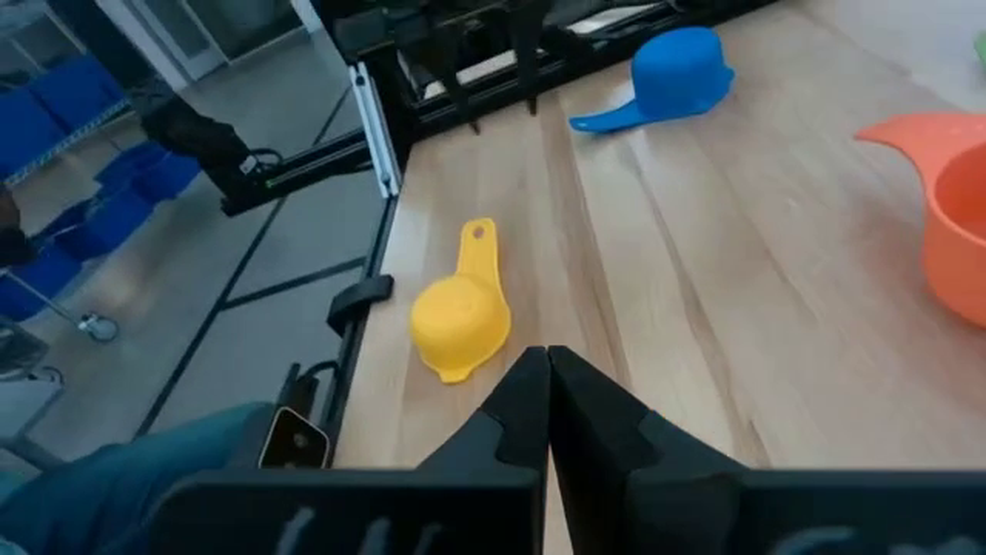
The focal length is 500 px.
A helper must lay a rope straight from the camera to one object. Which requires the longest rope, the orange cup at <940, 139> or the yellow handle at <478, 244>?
the yellow handle

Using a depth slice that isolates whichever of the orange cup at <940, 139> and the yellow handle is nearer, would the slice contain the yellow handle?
no

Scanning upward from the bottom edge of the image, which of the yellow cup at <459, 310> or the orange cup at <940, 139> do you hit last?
the orange cup

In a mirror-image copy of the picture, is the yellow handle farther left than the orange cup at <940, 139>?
no

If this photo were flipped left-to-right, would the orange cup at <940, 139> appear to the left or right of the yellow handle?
left

